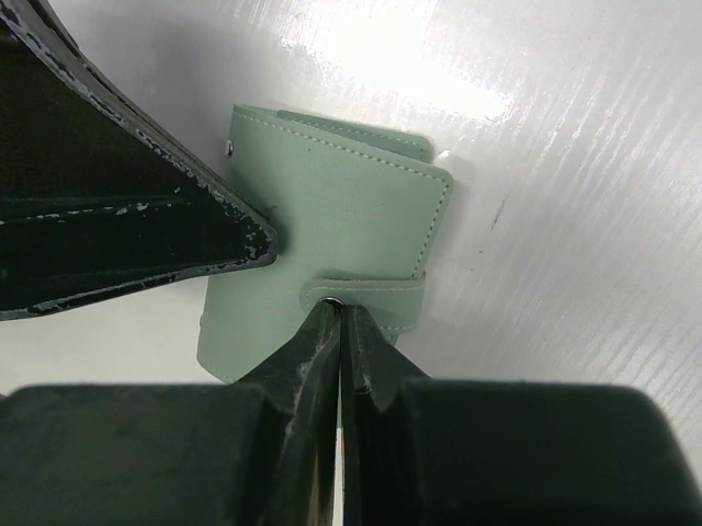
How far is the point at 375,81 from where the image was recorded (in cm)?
14.6

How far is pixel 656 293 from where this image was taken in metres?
0.148

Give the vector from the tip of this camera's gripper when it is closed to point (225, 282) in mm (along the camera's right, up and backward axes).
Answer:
(-47, 12, -15)

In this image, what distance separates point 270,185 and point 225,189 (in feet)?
0.072

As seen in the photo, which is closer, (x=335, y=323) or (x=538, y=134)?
(x=335, y=323)

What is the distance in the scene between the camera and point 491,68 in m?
0.139

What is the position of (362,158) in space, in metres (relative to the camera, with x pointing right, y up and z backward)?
(0.003, 0.034, -0.137)

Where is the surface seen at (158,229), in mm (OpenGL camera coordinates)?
(-55, 10, -120)

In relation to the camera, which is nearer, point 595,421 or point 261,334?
point 595,421

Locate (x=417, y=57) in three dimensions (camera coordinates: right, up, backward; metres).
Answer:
(0.022, 0.069, -0.142)

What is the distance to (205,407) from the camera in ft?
0.102

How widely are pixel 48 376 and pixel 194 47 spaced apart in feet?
0.564

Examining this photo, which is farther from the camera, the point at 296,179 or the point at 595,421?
the point at 296,179

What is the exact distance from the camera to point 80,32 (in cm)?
16.1

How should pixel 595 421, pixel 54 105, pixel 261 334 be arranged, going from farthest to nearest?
pixel 261 334
pixel 54 105
pixel 595 421

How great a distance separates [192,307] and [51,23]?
0.110 meters

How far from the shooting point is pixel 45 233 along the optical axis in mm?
106

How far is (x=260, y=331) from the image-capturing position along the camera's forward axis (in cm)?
16.3

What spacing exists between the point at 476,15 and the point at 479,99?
0.084 ft

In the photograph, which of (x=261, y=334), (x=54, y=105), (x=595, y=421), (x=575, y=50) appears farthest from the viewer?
(x=261, y=334)

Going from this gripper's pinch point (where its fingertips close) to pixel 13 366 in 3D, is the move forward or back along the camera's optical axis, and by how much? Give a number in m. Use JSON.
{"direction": "forward", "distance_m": 0.061}

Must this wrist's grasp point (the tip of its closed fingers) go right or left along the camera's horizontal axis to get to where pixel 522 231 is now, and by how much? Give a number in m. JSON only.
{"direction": "right", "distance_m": 0.062}

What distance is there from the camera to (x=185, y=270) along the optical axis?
12.8 centimetres

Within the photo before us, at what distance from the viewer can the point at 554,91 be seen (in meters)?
0.137

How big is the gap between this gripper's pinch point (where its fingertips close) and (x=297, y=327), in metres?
0.020

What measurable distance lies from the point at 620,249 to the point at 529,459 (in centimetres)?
14.3
